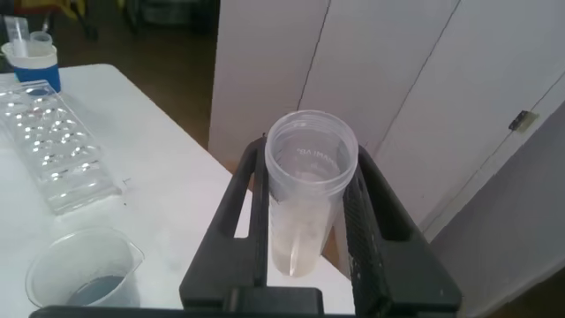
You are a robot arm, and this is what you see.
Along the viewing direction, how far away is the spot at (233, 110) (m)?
It's about 1.365 m away.
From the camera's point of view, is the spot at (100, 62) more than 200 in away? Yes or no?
no
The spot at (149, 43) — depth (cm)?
The spot at (149, 43) sits about 266.5 cm away.
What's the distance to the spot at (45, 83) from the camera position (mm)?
486 mm from the camera.
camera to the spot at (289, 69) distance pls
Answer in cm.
I'd say 119.0 cm.
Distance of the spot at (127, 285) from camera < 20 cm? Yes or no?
no
